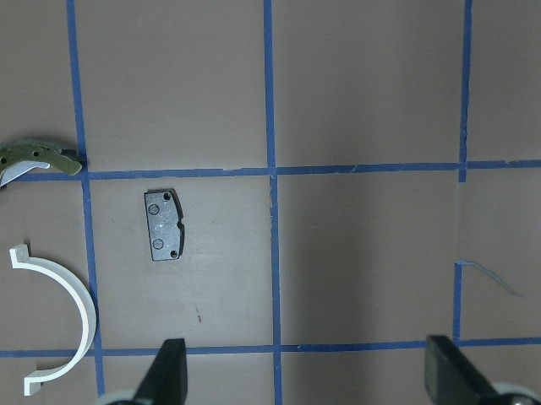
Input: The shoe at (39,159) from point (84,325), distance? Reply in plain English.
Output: Around 21.7 cm, point to point.
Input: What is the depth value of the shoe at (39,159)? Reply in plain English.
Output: Depth: 47.8 cm.
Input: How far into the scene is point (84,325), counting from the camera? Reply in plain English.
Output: Estimated at 50.3 cm.
